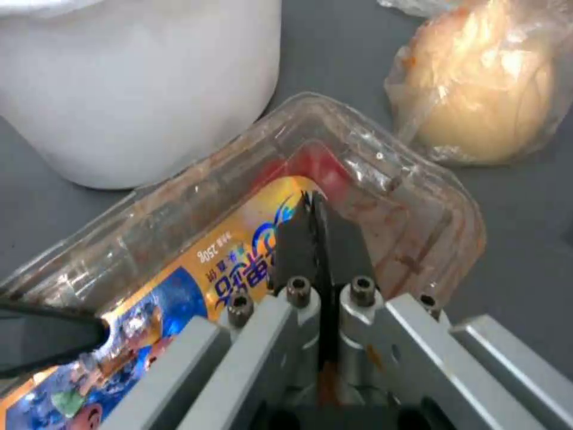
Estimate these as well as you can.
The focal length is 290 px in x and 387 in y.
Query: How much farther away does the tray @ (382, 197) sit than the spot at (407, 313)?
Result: I'd say 7.5 cm.
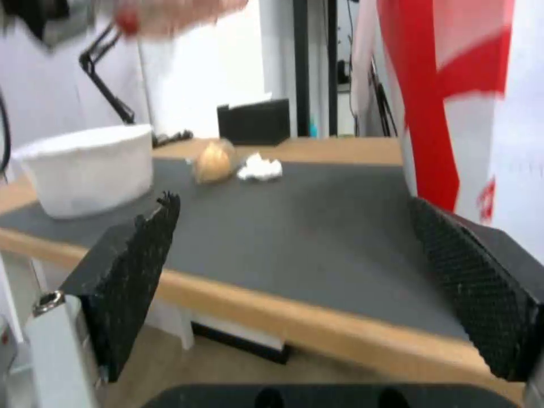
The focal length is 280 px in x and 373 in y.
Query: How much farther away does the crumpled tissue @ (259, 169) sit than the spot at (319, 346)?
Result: I'd say 33.3 cm.
